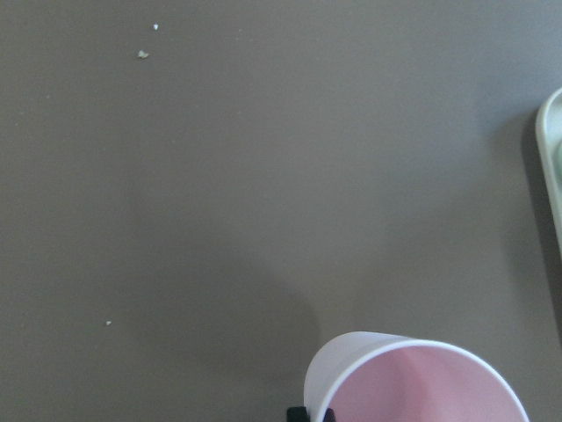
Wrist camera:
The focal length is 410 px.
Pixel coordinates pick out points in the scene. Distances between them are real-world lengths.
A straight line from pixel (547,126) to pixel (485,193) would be 6.9 cm long.
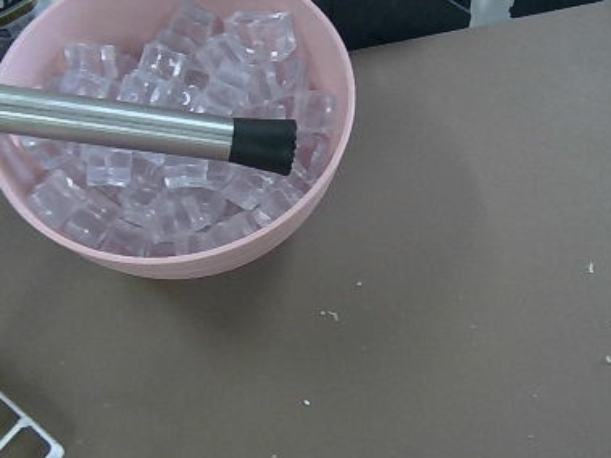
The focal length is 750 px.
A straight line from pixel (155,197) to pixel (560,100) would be 28.5 cm long.
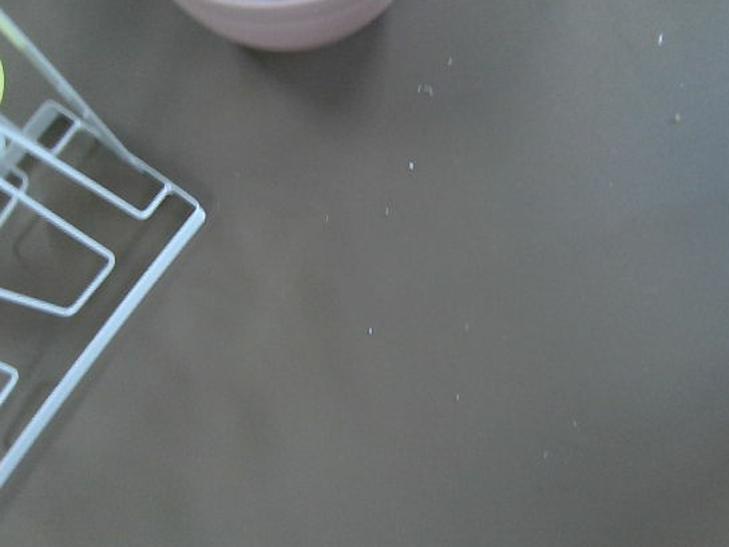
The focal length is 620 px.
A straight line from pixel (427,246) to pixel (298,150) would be 10.0 cm long.
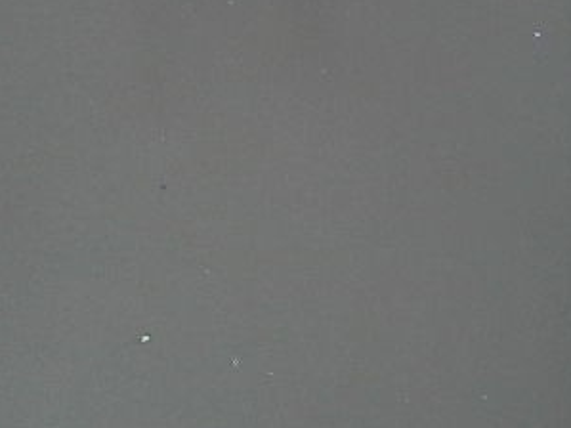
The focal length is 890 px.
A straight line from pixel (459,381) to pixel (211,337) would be 10.3 cm long.
